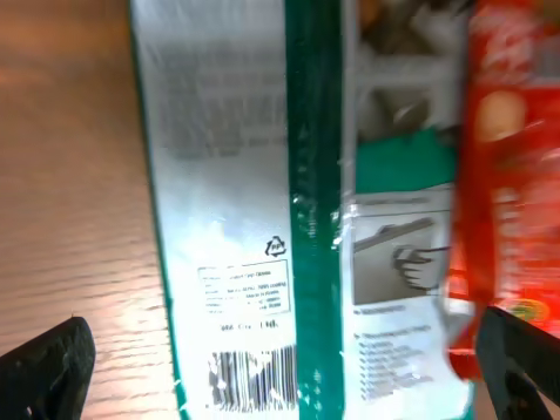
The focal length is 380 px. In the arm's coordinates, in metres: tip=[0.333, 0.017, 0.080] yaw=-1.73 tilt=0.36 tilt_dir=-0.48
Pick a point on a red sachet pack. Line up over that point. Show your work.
Red sachet pack: at (555, 234)
Going straight down, the gripper lands at: (260, 283)
Offset right in the image ≈ 0.126 m
Offset up in the image ≈ 0.018 m
Image right, in the arm's axes = (cos(yaw), sin(yaw)) = (cos(-1.73), sin(-1.73)) = (-0.159, -0.987)
Image up, in the arm's axes = (-sin(yaw), cos(yaw)) = (0.987, -0.159)
Move = offset right · image right + offset up · image up = 0.126 · (-0.159, -0.987) + 0.018 · (0.987, -0.159) = (-0.002, -0.127) m
New position = tip + move = (0.333, 0.017) + (-0.002, -0.127) = (0.331, -0.110) m
Length of the move = √((-0.002)² + (-0.127)²) = 0.127 m
Lined up already (within 0.02 m)? 0.127 ≥ 0.02, so no
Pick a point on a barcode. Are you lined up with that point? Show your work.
Barcode: at (252, 374)
Going straight down, the gripper lands at: (260, 283)
Offset right in the image ≈ -0.003 m
Offset up in the image ≈ -0.041 m
Image right, in the arm's axes = (cos(yaw), sin(yaw)) = (cos(-1.73), sin(-1.73)) = (-0.159, -0.987)
Image up, in the arm's axes = (-sin(yaw), cos(yaw)) = (0.987, -0.159)
Move = offset right · image right + offset up · image up = -0.003 · (-0.159, -0.987) + (-0.041) · (0.987, -0.159) = (-0.040, 0.009) m
New position = tip + move = (0.333, 0.017) + (-0.040, 0.009) = (0.293, 0.026) m
Length of the move = √((-0.040)² + 0.009²) = 0.041 m
Lined up (within 0.02 m)? 0.041 ≥ 0.02, so no
